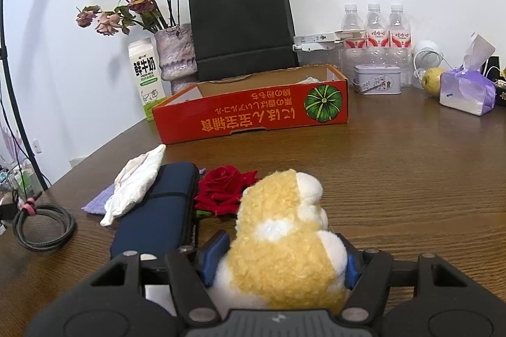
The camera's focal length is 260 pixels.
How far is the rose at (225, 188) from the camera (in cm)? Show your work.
True span ≈ 4.4 cm
Edge pixels: (218, 215), (233, 166)
Span in the image = √((233 - 218)² + (215 - 166)²) = 51 px
Depth = focal length × true span / span in the image = 260 × 4.4 / 51 = 22.4 cm
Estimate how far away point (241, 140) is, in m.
0.39
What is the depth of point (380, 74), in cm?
51.9
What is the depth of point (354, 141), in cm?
33.6
